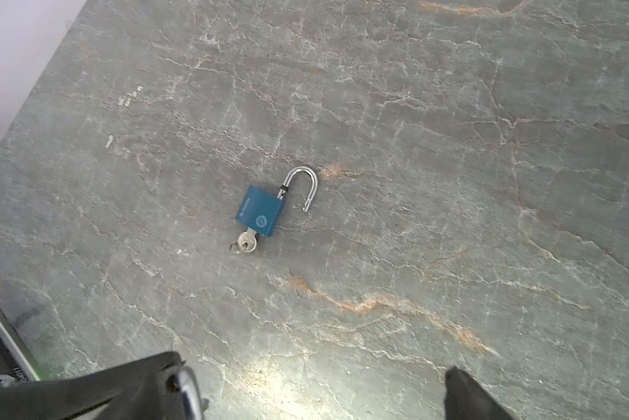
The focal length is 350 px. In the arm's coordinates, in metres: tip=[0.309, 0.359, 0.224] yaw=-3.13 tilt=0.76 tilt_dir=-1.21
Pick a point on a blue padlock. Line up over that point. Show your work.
Blue padlock: pixel (259, 210)
Going straight down, the gripper lands at: (376, 317)
Gap right in the picture ≈ -0.100 m
Gap up in the picture ≈ 0.087 m
Picture right, in the arm's axes = (cos(yaw), sin(yaw)) = (cos(-3.13), sin(-3.13)) = (-1.000, -0.012)
Picture up, in the arm's axes = (-sin(yaw), cos(yaw)) = (0.012, -1.000)
Move = gap right × picture right + gap up × picture up = -0.100 × (-1.000, -0.012) + 0.087 × (0.012, -1.000) = (0.101, -0.086) m
New position = tip + move = (0.309, 0.359) + (0.101, -0.086) = (0.410, 0.273) m
Distance to move = √(0.101² + (-0.086)²) = 0.133 m
Lined up before the move (within 0.02 m)? 0.133 ≥ 0.02, so no
